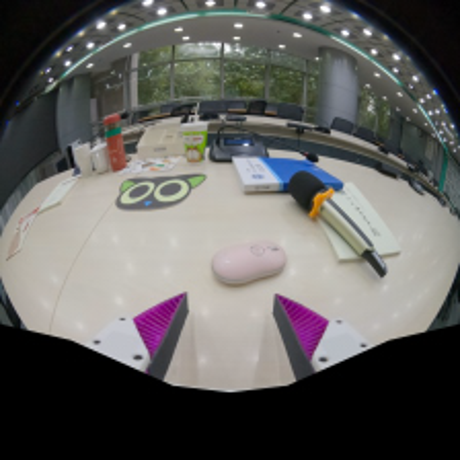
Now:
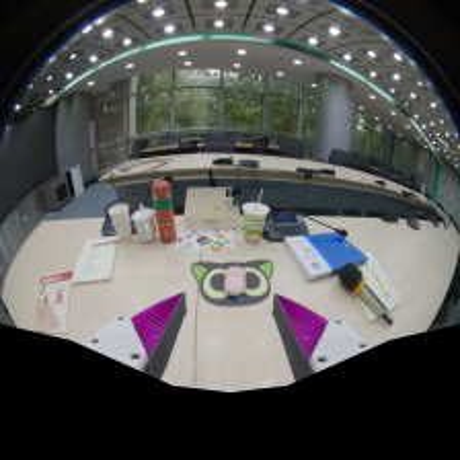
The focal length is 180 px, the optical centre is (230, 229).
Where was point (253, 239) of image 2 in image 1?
[193, 156]
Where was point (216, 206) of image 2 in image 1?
[169, 135]
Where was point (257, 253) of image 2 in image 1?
[195, 170]
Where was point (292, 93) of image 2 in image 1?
[297, 66]
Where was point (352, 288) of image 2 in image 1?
[309, 205]
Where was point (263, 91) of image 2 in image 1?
[266, 63]
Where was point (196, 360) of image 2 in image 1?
[78, 258]
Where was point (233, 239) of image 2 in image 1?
[176, 161]
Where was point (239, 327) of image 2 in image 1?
[130, 229]
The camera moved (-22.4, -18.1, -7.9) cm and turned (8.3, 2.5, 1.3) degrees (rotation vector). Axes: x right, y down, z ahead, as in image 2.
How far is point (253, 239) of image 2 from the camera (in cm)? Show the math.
Match in image 1: (193, 156)
Lens distortion: too large to triangulate
Estimated depth ≈ 62.5 cm
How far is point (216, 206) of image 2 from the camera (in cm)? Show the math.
Match in image 1: (169, 135)
Lens distortion: too large to triangulate
Estimated depth ≈ 74.1 cm
